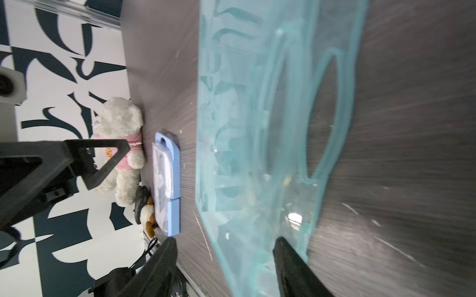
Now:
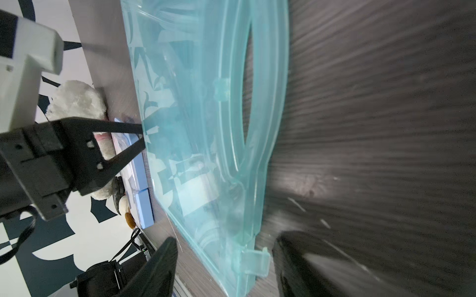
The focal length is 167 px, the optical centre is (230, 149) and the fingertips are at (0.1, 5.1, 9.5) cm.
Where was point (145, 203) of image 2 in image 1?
[175, 212]
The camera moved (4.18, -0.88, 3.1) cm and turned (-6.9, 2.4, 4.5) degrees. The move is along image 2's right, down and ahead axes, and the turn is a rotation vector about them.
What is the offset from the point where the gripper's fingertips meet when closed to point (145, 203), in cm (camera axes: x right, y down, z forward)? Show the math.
Match in image 1: (175, 212)
Lens distortion: small
With the camera's turn undone = (175, 212) rotated by (6.9, -2.4, -4.5) degrees = (174, 195)
Disparity in x = 174 - 145 = 29 px
Pixels from centre = 174 - 230 = -56 px
Depth = (focal length · move right - pixels from centre · move ahead) / disparity = (167 · 4.18 - (-56) · 3.1) / 29 = (698.06 - (-173.6)) / 29 = 871.66 / 29 = 30.1 cm
Right of the camera ≈ -15.2 cm
Down from the camera ≈ 9.0 cm
From the fingertips = (right, down, depth) - fingertips = (-15.2, 9.0, 30.1) - (0.1, 5.1, 9.5) = (-15.3, 3.9, 20.6) cm
If I closed now, would that point be between the fingertips? no
